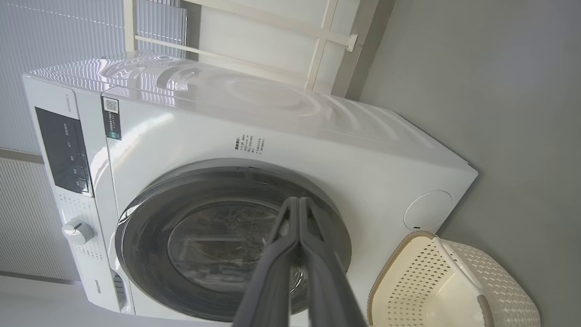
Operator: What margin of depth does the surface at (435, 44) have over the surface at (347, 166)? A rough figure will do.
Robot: ~0.25 metres
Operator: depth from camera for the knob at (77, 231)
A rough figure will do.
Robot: ~0.45 metres
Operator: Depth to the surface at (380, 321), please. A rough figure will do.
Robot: ~0.51 metres
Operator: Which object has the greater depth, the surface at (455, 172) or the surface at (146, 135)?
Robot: the surface at (455, 172)
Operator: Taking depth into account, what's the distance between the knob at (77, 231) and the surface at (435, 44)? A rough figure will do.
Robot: ~0.95 metres
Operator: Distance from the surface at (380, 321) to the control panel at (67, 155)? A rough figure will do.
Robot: ~0.67 metres
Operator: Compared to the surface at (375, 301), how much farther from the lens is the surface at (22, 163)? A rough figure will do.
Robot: ~0.66 metres
